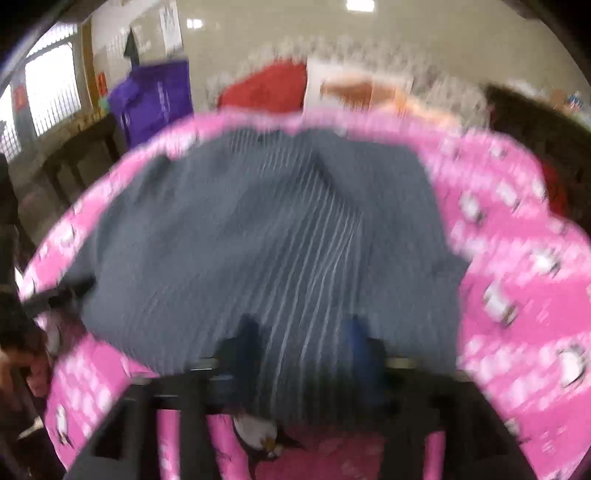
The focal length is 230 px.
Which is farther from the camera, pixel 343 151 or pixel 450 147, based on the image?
pixel 450 147

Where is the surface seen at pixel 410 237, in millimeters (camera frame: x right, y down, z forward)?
(92, -19, 169)

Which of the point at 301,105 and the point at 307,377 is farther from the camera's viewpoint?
the point at 301,105

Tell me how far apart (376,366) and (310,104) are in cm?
84.8

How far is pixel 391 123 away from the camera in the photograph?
349 millimetres

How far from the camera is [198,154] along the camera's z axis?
279 mm

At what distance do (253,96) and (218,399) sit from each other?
96.2 cm

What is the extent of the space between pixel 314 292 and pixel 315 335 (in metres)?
0.028

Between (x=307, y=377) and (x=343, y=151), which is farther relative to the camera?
(x=343, y=151)

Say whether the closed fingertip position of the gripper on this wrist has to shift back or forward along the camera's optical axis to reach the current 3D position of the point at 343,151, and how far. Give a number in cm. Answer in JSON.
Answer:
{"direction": "forward", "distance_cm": 10.0}

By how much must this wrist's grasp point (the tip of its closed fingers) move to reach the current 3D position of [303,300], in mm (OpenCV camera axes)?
(3, -13, 6)

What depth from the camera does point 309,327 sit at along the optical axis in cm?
12.5

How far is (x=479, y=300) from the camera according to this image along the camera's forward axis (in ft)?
0.517

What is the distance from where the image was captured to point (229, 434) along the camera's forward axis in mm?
110

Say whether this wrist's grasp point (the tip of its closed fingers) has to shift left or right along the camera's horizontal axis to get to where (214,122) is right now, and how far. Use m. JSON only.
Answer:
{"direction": "left", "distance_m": 0.179}

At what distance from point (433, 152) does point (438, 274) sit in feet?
0.771

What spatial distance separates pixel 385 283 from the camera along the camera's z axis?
0.144 metres

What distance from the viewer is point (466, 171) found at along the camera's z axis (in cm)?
24.6

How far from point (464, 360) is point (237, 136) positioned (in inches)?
14.54

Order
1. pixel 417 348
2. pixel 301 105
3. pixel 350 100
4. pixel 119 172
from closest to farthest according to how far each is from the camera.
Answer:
pixel 417 348 < pixel 119 172 < pixel 350 100 < pixel 301 105

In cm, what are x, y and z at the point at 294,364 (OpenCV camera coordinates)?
(-0.1, 5.4, 11.1)

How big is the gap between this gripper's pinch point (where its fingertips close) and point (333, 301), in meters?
0.025

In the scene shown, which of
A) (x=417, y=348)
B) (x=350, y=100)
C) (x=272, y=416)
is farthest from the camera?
(x=350, y=100)

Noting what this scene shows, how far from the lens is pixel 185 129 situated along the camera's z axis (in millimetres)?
391

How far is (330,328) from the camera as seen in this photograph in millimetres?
123

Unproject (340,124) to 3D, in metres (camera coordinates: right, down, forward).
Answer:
(0.079, -0.246, 0.353)

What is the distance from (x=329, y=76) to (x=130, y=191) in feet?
2.417
